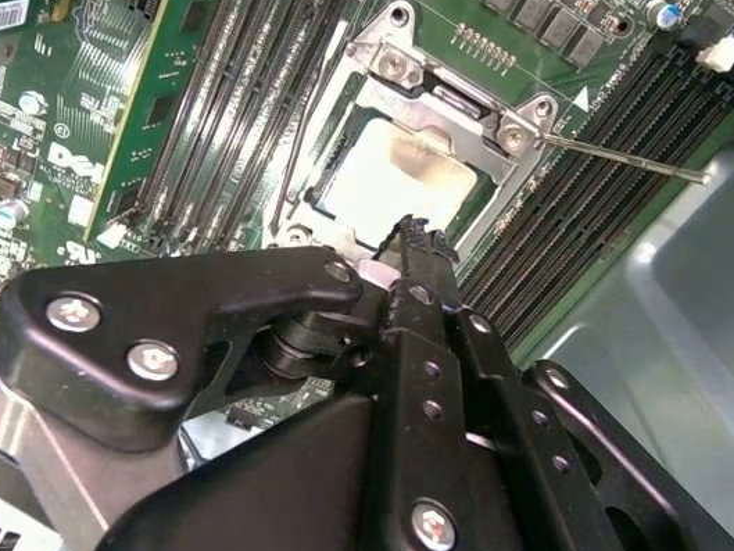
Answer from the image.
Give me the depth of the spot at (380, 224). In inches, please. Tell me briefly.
The camera is separated from the spot at (380, 224) by 7.8 inches.

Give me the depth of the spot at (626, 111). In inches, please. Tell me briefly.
The camera is separated from the spot at (626, 111) by 7.2 inches.

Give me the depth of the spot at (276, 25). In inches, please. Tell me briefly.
The camera is separated from the spot at (276, 25) by 6.7 inches.

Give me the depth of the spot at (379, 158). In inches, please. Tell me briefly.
The camera is separated from the spot at (379, 158) by 7.3 inches.

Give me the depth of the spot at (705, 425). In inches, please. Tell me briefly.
The camera is separated from the spot at (705, 425) by 6.0 inches.

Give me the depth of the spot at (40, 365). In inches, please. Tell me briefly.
The camera is separated from the spot at (40, 365) by 2.6 inches.

